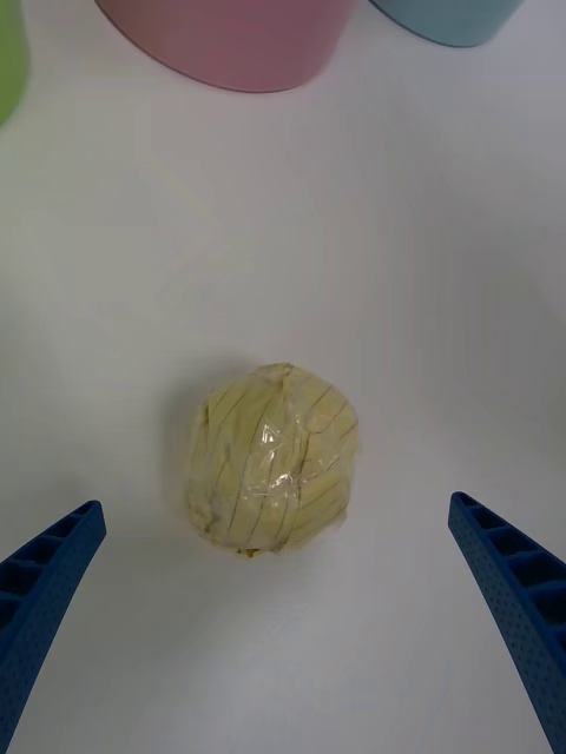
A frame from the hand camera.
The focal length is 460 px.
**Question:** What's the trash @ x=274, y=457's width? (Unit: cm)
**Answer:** 5.8 centimetres wide.

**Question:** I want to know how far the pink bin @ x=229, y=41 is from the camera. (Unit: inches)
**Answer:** I'd estimate 8.8 inches.

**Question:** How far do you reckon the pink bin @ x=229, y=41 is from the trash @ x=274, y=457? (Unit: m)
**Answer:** About 0.205 metres apart.

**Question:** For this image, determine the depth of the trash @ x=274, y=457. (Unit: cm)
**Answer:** Estimated at 14.2 centimetres.

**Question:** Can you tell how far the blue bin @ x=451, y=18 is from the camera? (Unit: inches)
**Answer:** Maybe 11.9 inches.

